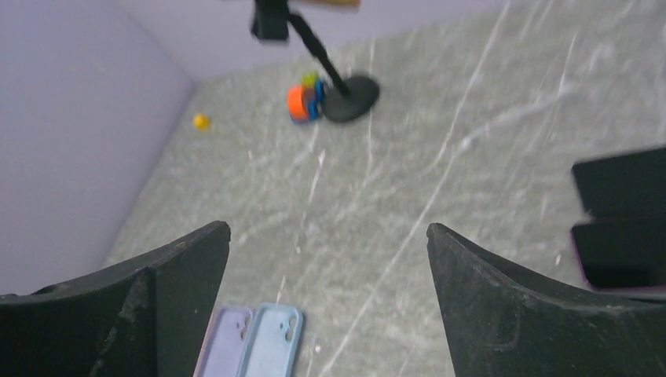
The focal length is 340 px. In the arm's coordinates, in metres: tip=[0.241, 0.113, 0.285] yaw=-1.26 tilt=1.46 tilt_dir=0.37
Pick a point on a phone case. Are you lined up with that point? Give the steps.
Phone case: at (273, 338)
Going straight down, the gripper lands at: (459, 332)
Gap right in the picture ≈ -0.240 m
Gap up in the picture ≈ 0.011 m
Picture right, in the arm's axes = (cos(yaw), sin(yaw)) = (cos(-1.26), sin(-1.26)) = (0.306, -0.952)
Picture up, in the arm's axes = (-sin(yaw), cos(yaw)) = (0.952, 0.306)
Move = gap right × picture right + gap up × picture up = -0.240 × (0.306, -0.952) + 0.011 × (0.952, 0.306) = (-0.063, 0.232) m
Goal = tip + move = (0.241, 0.113) + (-0.063, 0.232) = (0.178, 0.345) m
Distance to move = √((-0.063)² + 0.232²) = 0.240 m
Lined up (within 0.02 m)? 0.240 ≥ 0.02, so no
